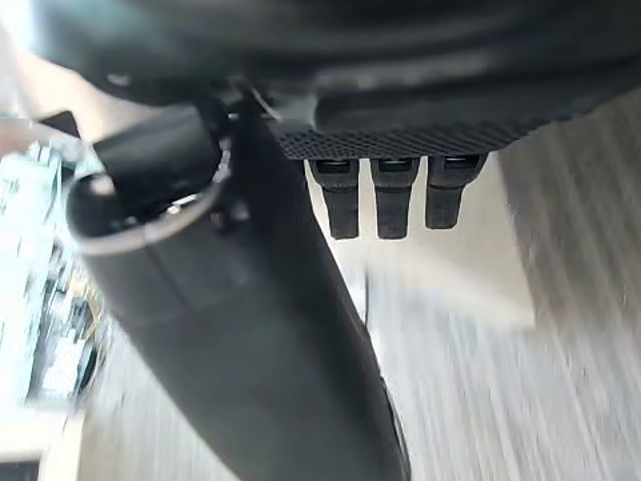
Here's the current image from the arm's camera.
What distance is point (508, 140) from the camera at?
Approx. 87 millimeters

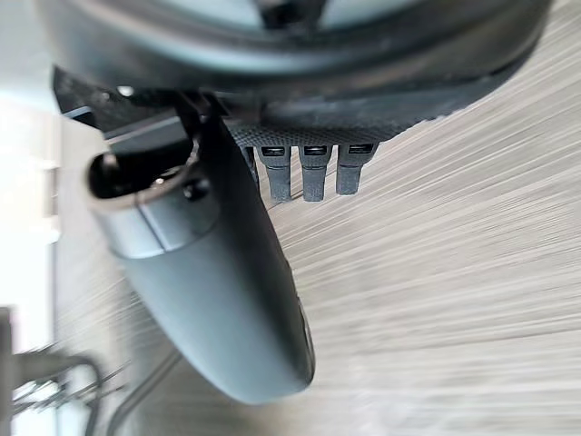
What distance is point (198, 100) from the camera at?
Approx. 55 millimeters

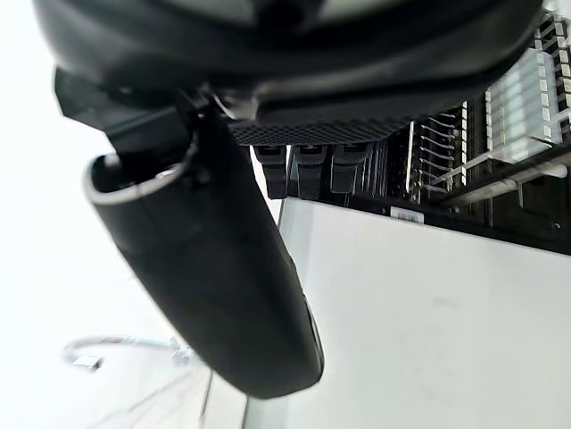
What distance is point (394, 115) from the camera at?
Approx. 62 millimeters

